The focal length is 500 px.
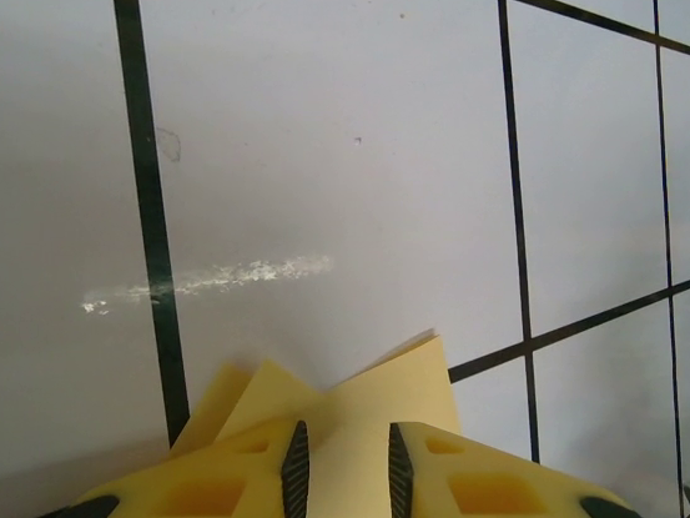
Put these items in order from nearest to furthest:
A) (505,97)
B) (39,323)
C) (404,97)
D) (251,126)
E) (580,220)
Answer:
(39,323)
(251,126)
(404,97)
(505,97)
(580,220)

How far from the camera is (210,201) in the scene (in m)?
0.09

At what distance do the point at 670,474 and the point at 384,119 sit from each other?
0.638 feet

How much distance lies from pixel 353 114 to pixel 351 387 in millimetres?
58

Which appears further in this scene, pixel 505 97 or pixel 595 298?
pixel 595 298

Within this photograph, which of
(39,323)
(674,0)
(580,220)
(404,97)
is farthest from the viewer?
(674,0)

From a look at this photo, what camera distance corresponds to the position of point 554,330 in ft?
0.49

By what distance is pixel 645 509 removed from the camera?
0.611 feet

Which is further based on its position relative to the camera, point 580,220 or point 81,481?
point 580,220

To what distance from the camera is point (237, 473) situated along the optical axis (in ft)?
0.23

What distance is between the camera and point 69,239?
2.88 inches

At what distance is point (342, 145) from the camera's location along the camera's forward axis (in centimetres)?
10.3

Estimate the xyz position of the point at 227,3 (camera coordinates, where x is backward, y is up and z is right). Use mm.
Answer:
(-89, 46, -21)

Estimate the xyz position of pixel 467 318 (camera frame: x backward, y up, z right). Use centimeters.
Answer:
(-12.6, -1.5, 3.1)

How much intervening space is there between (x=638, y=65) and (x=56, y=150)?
0.20 metres

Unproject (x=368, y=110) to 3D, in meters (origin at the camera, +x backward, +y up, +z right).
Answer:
(-0.108, 0.032, 0.005)

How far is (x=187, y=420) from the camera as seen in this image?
8.3cm

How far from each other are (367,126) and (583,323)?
0.10 metres

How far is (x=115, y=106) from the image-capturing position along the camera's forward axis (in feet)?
0.25

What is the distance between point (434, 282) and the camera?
0.12 metres

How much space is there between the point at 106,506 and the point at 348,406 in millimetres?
52

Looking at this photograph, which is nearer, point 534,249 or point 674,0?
point 534,249

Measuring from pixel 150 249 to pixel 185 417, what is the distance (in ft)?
0.10
